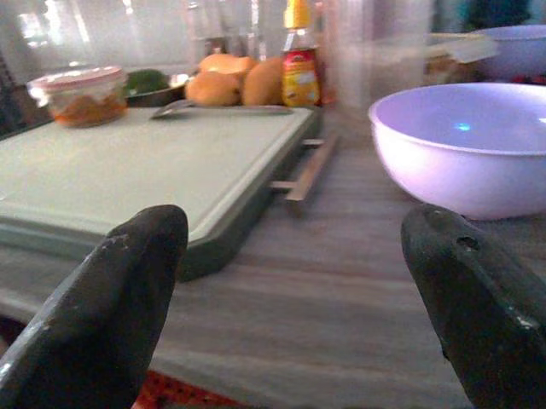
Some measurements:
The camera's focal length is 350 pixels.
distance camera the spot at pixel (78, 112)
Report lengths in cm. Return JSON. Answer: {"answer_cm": 43.6}
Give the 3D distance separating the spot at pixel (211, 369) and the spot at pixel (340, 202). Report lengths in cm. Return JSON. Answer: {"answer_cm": 15.0}
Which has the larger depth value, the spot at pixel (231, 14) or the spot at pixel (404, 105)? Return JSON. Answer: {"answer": "spot at pixel (231, 14)"}
